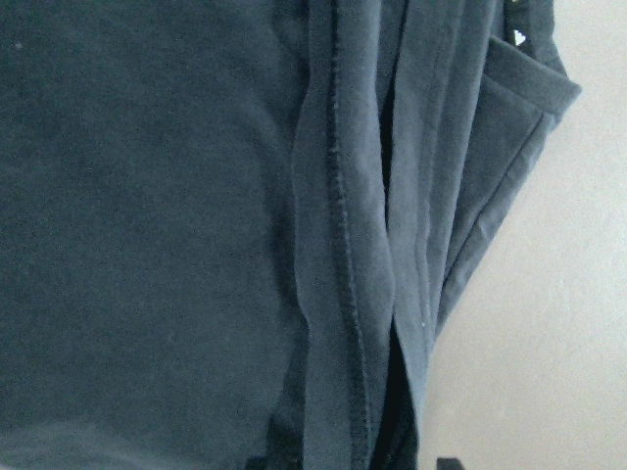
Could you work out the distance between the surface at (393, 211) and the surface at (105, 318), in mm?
105
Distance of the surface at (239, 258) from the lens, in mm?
157
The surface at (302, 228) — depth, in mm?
162
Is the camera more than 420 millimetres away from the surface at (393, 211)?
No
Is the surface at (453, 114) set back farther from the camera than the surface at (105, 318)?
Yes
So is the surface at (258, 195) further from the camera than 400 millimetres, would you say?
No
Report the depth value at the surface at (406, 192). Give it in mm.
172
